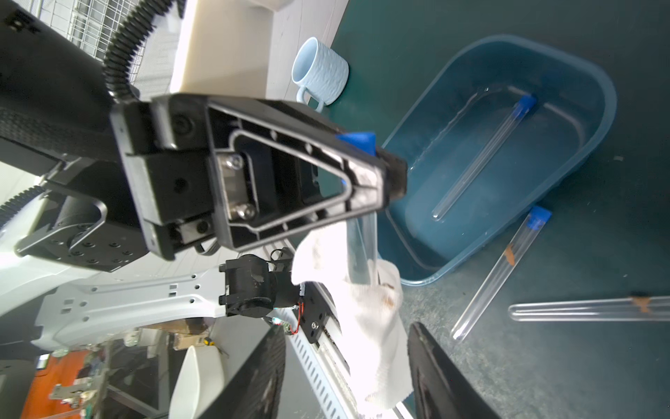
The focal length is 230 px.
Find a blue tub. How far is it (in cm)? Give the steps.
Location: (506, 67)
Opposite edges: (427, 87), (529, 207)
Size in the image = √((529 − 427)² + (207 − 87)²) = 157 px
Actual size ≈ 16.4 cm
Distance from the camera = focal length × actual size ÷ size in the image = 230 × 16.4 ÷ 157 = 24.0 cm
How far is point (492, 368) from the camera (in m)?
0.234
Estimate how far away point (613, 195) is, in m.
0.203
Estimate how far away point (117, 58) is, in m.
0.111
